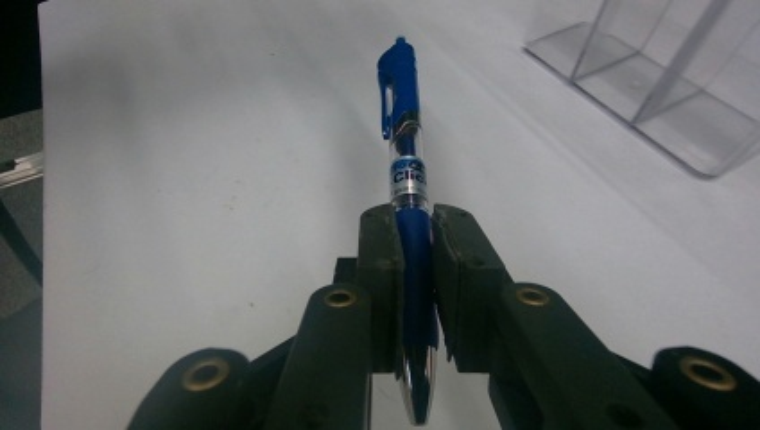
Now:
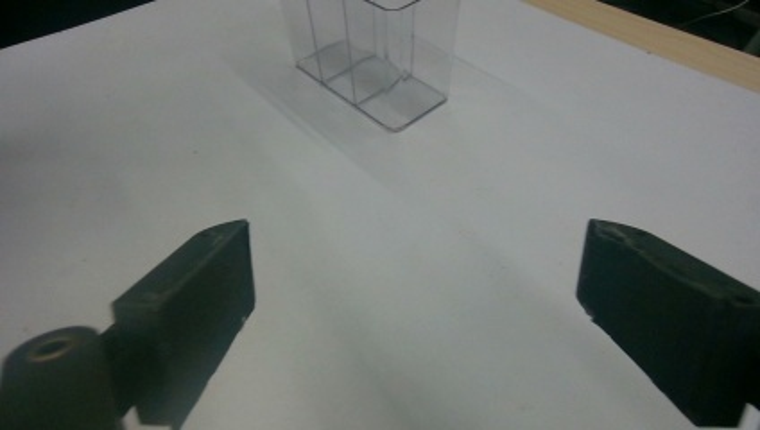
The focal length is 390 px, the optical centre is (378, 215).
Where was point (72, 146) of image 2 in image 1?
[231, 115]
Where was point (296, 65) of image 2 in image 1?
[525, 48]
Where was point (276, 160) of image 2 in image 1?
[522, 191]
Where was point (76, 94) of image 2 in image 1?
[235, 44]
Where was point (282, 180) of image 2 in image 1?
[537, 226]
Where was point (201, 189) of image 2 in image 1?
hidden
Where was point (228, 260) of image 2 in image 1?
on the gripper
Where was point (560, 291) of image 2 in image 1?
out of view
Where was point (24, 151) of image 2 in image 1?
[173, 112]
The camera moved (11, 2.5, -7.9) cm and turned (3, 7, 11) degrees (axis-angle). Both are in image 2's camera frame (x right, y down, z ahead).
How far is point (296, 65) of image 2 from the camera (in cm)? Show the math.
In image 1: (525, 48)
Lens distortion: small
Without the rotation = (525, 48) rotated by (-3, -7, -11) degrees = (440, 57)
Disparity in x = 440 − 296 = 144 px
Pixels from centre = 440 − 378 = 62 px
Depth = (focal length × move right − pixels from centre × move ahead) ÷ disparity = (390 × 11 − 62 × (-7.9)) ÷ 144 = (4290 − (-489.8)) ÷ 144 = 4779.8 ÷ 144 = 33.2 cm
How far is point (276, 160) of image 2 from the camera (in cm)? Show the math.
In image 1: (522, 191)
Lens distortion: small
Without the rotation = (522, 191) rotated by (-3, -7, -11) degrees = (465, 190)
Disparity in x = 465 − 276 = 189 px
Pixels from centre = 465 − 378 = 87 px
Depth = (focal length × move right − pixels from centre × move ahead) ÷ disparity = (390 × 11 − 87 × (-7.9)) ÷ 189 = (4290 − (-687.3)) ÷ 189 = 4977.3 ÷ 189 = 26.3 cm
